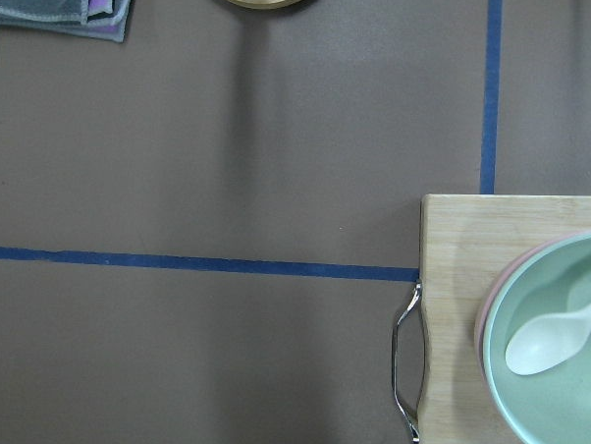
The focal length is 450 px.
Input: Where along the depth axis is pixel (305, 257), counting from the camera? Tell me briefly.
Output: I'd estimate 34.8 cm.
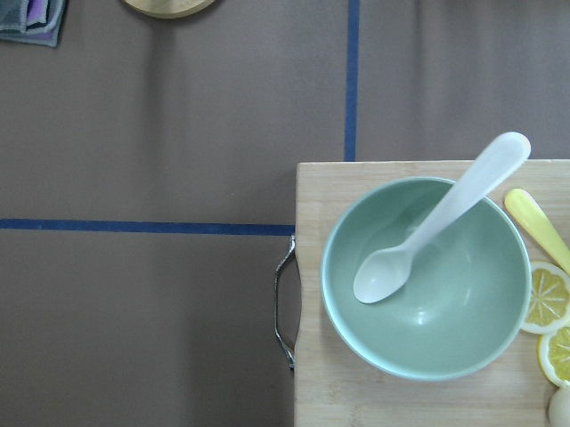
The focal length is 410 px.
Input: Where along the depth axis is pixel (395, 293), counting from the camera? Tell me briefly.
Output: I'd estimate 32.6 cm.
